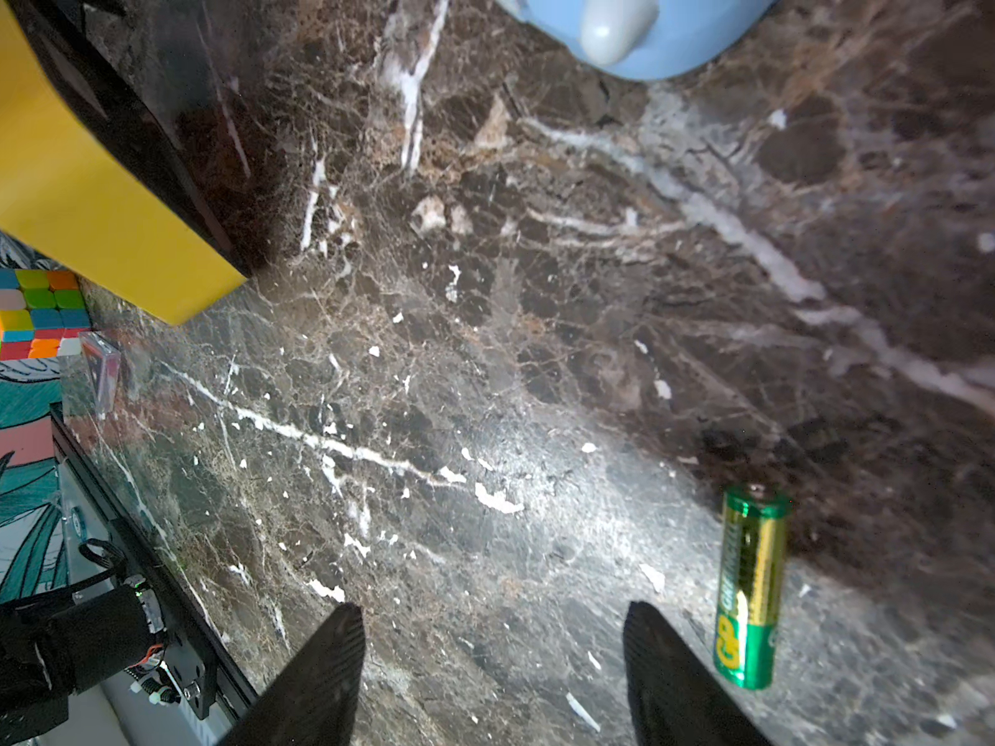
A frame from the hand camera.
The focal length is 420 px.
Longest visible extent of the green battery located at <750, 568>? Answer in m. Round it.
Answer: 0.05 meters
